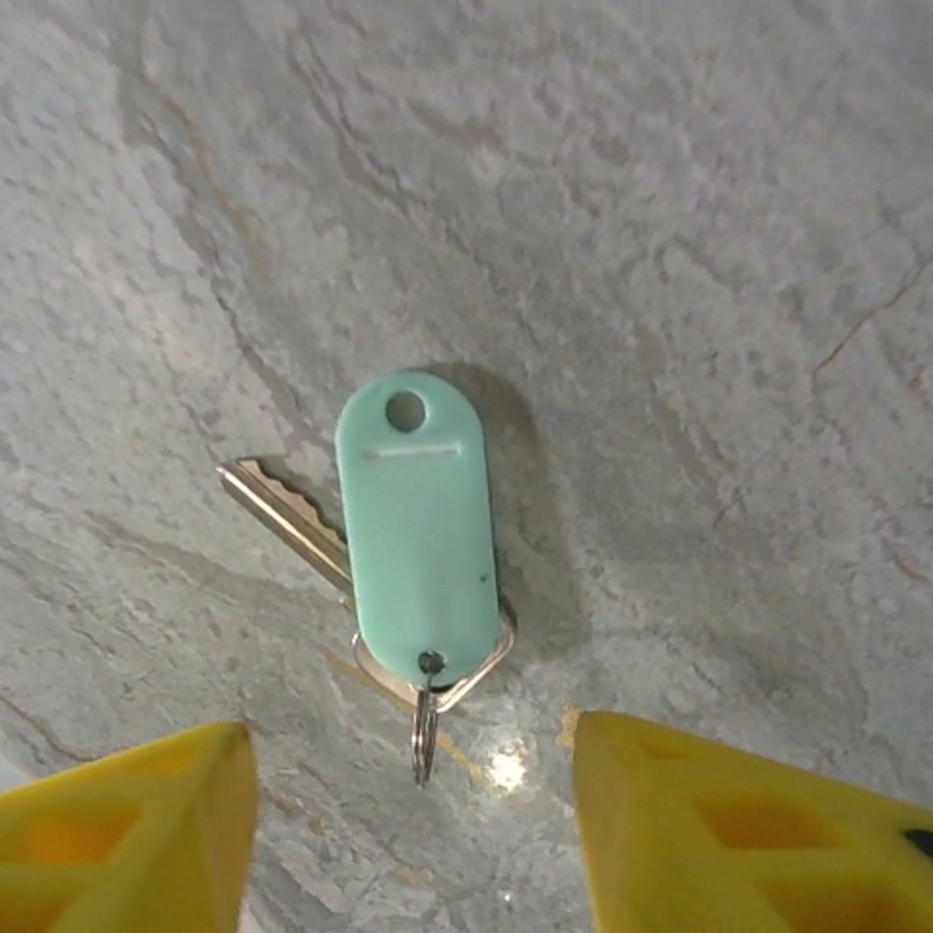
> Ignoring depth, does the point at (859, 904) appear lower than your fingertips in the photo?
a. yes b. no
a
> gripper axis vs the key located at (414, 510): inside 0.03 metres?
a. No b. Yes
b
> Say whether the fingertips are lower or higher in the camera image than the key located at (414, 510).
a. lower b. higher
a
